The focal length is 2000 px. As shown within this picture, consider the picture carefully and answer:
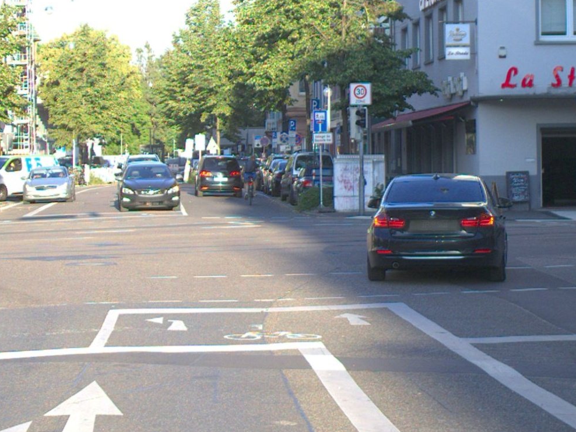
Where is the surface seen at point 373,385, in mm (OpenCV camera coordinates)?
(604, 1187, 14163)

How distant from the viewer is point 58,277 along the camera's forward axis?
2537 cm

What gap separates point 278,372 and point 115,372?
1.23m

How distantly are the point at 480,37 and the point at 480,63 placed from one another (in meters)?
2.65

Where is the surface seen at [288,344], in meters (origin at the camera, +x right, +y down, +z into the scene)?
(0.00, 1.09, 17.02)

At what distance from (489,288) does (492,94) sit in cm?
3341

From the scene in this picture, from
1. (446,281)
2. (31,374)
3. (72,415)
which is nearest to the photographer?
(72,415)

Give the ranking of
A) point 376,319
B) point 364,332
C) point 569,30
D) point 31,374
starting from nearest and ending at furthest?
point 31,374 < point 364,332 < point 376,319 < point 569,30

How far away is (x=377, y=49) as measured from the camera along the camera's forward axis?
59580 millimetres

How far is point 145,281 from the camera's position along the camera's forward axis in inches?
965

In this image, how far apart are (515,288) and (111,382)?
35.2ft

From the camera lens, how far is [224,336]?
17.8 m

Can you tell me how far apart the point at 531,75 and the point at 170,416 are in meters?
45.7

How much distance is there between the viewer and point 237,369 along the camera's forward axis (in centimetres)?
1484

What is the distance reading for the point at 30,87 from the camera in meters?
75.6

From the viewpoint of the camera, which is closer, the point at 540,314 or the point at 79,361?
the point at 79,361

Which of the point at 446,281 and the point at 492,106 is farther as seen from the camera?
the point at 492,106

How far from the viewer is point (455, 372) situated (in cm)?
1503

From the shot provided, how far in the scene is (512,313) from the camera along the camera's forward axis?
67.7 feet

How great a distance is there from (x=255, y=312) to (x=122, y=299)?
1808 mm

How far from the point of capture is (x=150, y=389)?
1335cm

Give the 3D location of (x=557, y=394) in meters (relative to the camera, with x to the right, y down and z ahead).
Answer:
(1.85, 1.21, 13.77)

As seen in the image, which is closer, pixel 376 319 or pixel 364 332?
pixel 364 332
